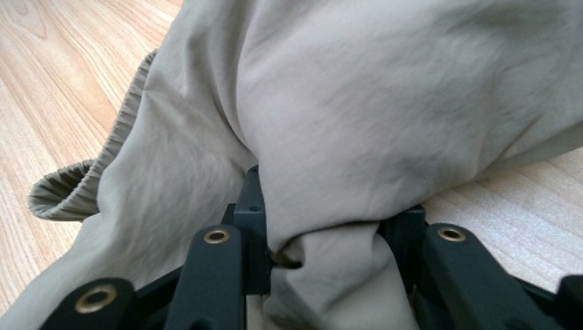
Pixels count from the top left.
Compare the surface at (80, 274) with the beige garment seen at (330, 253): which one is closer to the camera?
The beige garment seen at (330, 253) is closer.

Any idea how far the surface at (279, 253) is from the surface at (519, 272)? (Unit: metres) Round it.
About 0.10 metres, straight-line.

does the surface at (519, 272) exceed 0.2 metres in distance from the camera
No

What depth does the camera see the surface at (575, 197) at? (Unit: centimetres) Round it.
Close to 12 centimetres.

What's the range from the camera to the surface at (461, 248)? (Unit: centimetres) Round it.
I'd estimate 6 centimetres.

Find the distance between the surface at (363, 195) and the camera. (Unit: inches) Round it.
3 inches.

